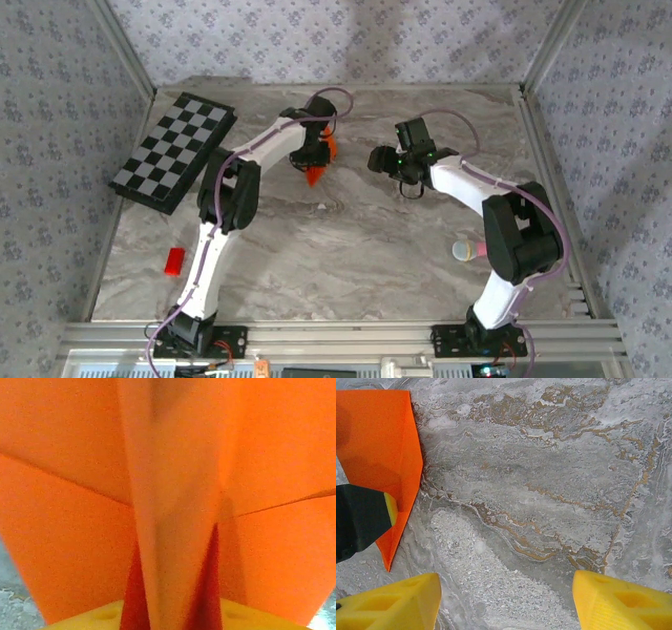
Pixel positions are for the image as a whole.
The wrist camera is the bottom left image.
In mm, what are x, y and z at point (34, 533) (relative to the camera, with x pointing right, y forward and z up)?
(-36, 87, -8)

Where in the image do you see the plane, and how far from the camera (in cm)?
[45,419], 8.1 cm

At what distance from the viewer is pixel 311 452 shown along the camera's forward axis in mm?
84

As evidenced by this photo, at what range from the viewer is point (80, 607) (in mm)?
92

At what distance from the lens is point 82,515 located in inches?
3.40

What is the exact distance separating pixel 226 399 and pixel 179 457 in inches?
0.74

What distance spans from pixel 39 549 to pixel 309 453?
0.251ft

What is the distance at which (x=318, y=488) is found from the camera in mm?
86

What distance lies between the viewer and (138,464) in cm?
8.1

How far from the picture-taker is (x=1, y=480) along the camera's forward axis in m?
0.084

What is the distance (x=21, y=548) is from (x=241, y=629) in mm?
60

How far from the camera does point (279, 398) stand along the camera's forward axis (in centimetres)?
8.1

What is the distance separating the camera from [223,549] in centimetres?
8.9

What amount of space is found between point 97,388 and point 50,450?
0.065ft

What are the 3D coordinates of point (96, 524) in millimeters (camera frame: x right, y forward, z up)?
(-19, 87, -5)
